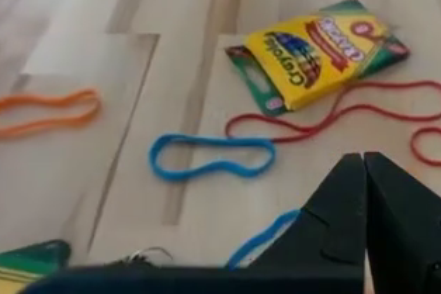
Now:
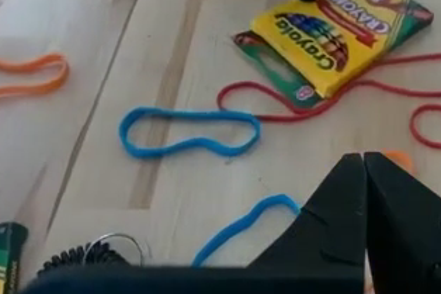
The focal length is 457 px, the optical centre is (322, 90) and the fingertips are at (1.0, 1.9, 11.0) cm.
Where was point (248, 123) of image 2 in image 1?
[263, 147]
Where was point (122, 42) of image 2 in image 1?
[147, 77]
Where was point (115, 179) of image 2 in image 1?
[147, 200]
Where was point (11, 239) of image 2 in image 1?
[59, 254]
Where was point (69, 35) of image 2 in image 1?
[99, 72]
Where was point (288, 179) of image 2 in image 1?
[302, 196]
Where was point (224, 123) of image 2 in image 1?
[242, 147]
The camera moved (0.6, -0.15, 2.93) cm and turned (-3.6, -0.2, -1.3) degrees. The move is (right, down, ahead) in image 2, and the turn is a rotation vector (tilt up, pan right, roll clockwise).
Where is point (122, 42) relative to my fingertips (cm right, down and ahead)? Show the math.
Match in image 1: (147, 77)
Lens distortion: small
Corrected for the turn = (147, 77) rotated by (3.6, 0.2, 1.3) degrees = (149, 44)
Shift in x = 149 − 122 = 27 px
Pixels from centre = 149 − 322 = -173 px
Depth = (focal length × move right − pixels from centre × move ahead) / shift = (457 × 0.6 − (-173) × 2.93) / 27 = (274.2 − (-506.89)) / 27 = 781.09 / 27 = 28.9 cm
Right of the camera = (x − centre x) × depth / focal length = (122 − 322) × 28.9 / 457 = -12.6 cm
Down from the camera = (y − centre y) × depth / focal length = (42 − 90) × 28.9 / 457 = -3.0 cm
Offset = (right, down, depth) − fingertips = (-12.6, -3.0, 28.9) − (1.0, 1.9, 11.0) = (-13.6, -4.9, 17.9) cm
Would the fingertips close on that exact spot? no
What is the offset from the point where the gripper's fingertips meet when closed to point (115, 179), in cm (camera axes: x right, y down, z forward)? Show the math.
Match in image 1: (147, 200)
Lens distortion: small
Corrected for the turn = (147, 200) rotated by (3.6, 0.2, 1.3) degrees = (149, 166)
Shift in x = 149 − 115 = 34 px
Pixels from centre = 149 − 322 = -173 px
Depth = (focal length × move right − pixels from centre × move ahead) / shift = (457 × 0.6 − (-173) × 2.93) / 34 = (274.2 − (-506.89)) / 34 = 781.09 / 34 = 23.0 cm
Right of the camera = (x − centre x) × depth / focal length = (115 − 322) × 23.0 / 457 = -10.4 cm
Down from the camera = (y − centre y) × depth / focal length = (179 − 90) × 23.0 / 457 = 4.5 cm
Offset = (right, down, depth) − fingertips = (-10.4, 4.5, 23.0) − (1.0, 1.9, 11.0) = (-11.4, 2.6, 12.0) cm
Would the fingertips close on that exact spot? no
